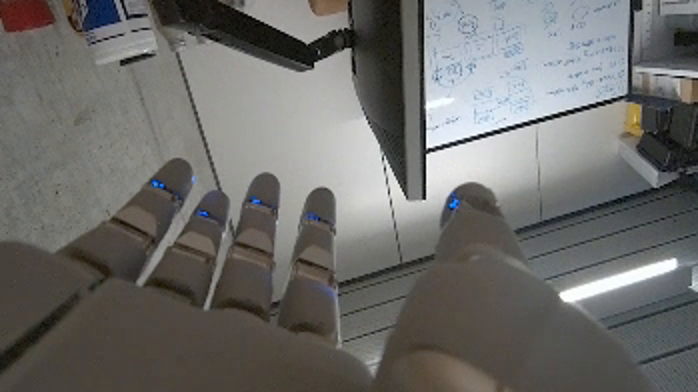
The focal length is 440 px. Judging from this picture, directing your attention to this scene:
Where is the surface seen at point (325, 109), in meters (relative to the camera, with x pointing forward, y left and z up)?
(2.192, 0.123, 0.396)

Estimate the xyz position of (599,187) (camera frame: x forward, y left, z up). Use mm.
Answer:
(2551, -1389, 44)

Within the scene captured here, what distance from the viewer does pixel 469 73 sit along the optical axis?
2062 millimetres

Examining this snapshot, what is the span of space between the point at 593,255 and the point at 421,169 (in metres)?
2.025

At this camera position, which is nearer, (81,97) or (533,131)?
(81,97)

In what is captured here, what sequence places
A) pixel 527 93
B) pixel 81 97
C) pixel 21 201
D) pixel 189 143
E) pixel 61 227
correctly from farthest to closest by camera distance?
pixel 527 93 > pixel 189 143 > pixel 81 97 > pixel 61 227 > pixel 21 201

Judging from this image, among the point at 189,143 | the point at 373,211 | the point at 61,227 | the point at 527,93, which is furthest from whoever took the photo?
the point at 373,211

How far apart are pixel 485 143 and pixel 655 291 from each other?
94.7 cm

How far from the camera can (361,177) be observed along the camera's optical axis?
233.7 cm

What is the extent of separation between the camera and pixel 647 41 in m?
2.151

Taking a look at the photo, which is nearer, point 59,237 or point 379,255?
point 59,237

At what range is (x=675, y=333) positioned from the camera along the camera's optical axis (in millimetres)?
1732

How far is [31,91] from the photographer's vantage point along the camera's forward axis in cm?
76.0

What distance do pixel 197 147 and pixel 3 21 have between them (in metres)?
1.304

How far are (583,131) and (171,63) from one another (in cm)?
208.6

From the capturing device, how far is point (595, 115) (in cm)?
240.0

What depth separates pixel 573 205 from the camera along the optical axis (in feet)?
8.425

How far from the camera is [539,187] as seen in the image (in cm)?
249.1

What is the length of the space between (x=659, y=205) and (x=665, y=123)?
1.490ft

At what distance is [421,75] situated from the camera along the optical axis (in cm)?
53.3

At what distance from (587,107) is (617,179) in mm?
584

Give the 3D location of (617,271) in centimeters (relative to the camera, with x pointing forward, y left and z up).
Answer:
(210.9, -123.2, -32.2)

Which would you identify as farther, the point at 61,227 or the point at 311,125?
the point at 311,125
